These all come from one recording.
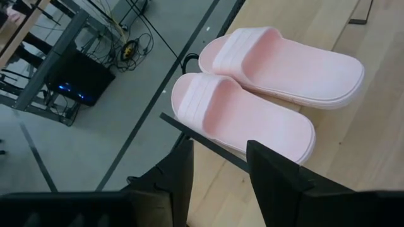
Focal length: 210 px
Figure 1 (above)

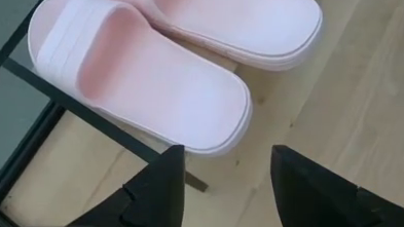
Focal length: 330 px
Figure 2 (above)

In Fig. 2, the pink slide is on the left.
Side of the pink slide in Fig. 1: right.
